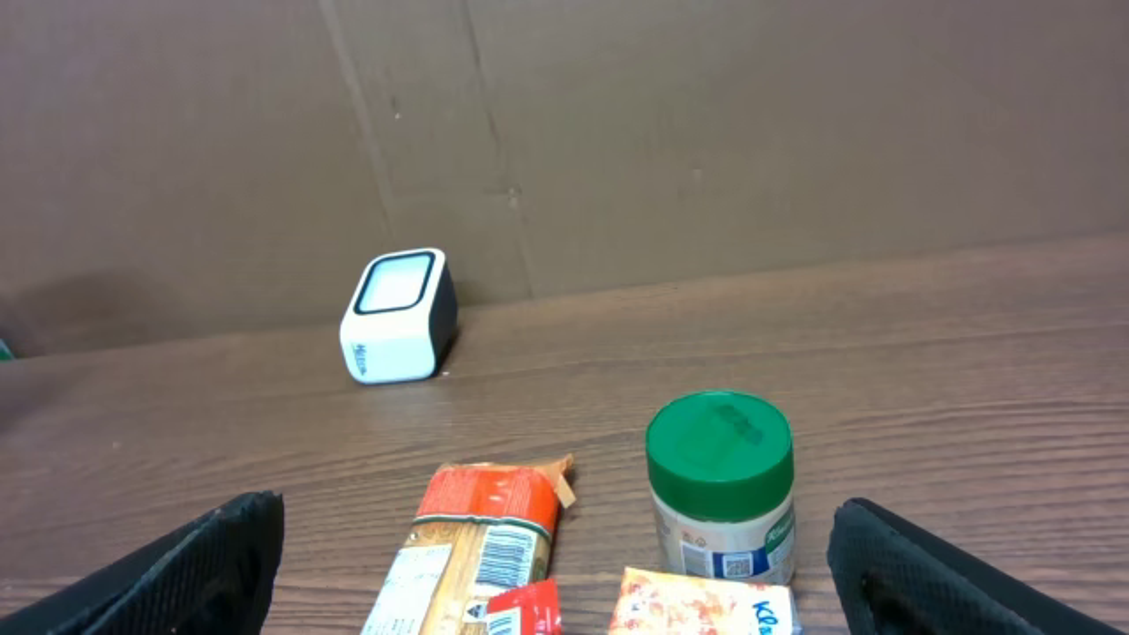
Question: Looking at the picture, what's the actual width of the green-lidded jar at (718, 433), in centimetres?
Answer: Approx. 5.9 centimetres

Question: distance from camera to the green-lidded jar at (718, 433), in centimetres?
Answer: Approx. 26.2 centimetres

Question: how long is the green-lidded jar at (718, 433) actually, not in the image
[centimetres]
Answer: Approx. 8.4 centimetres

